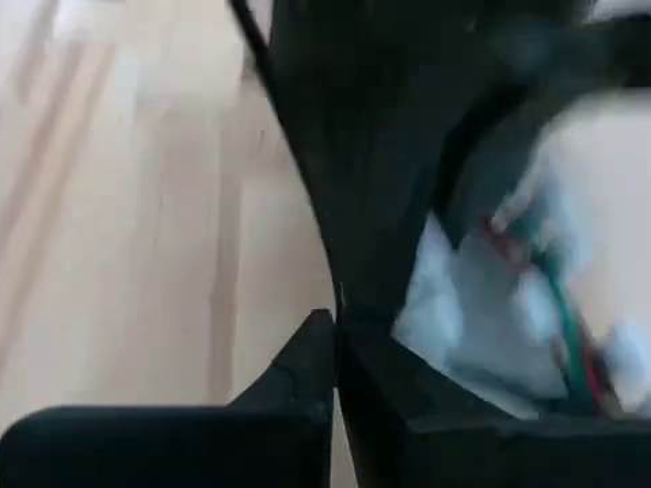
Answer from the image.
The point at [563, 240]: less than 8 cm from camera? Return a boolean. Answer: false
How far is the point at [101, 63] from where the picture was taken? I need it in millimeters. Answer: approx. 173 mm
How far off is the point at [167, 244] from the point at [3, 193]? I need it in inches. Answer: approx. 2.4 in
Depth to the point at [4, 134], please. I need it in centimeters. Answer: approx. 15.4 cm
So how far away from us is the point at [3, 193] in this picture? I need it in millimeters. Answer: approx. 144 mm
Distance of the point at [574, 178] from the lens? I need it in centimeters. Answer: approx. 17.3 cm
